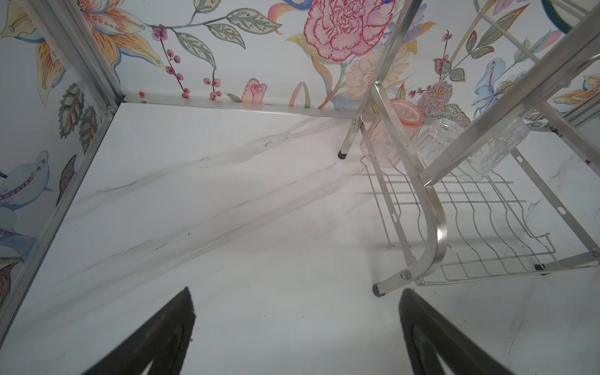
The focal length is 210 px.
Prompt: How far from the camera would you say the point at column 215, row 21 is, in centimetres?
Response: 35.7cm

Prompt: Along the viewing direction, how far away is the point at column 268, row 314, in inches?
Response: 10.2in

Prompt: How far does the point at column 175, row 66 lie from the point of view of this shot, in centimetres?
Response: 40.3cm

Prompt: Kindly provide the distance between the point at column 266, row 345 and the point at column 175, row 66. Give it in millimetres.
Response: 459mm

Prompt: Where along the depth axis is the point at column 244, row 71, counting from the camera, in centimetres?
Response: 42.7cm

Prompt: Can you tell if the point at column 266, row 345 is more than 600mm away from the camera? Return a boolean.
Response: false

